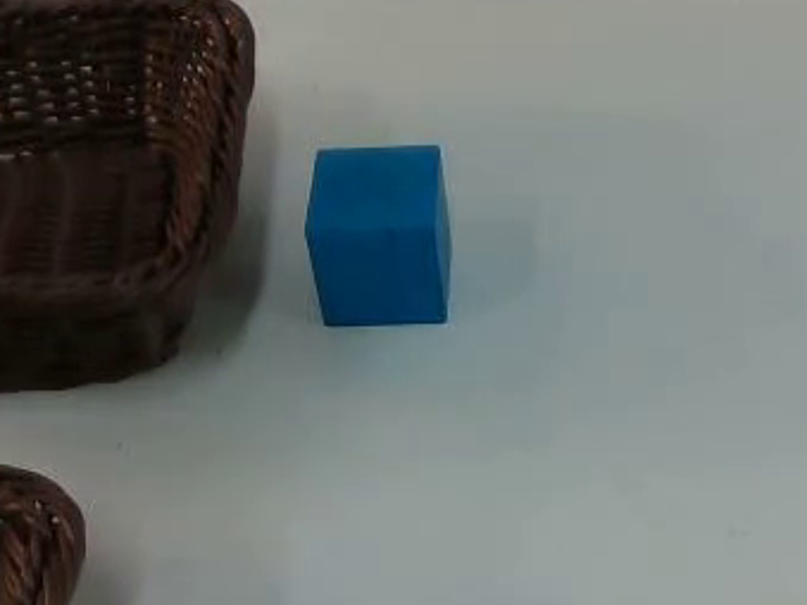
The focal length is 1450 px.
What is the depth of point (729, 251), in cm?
58.9
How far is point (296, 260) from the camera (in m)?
0.60
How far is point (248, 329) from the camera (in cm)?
57.6
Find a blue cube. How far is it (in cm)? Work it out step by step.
Pixel: (374, 236)
Endpoints: (377, 148), (377, 325)
Size in pixels = 325 − 148 = 177 px
Physical size ≈ 6.7 cm
Depth = focal length × physical size / size in pixels = 1450 × 6.7 / 177 = 54.9 cm
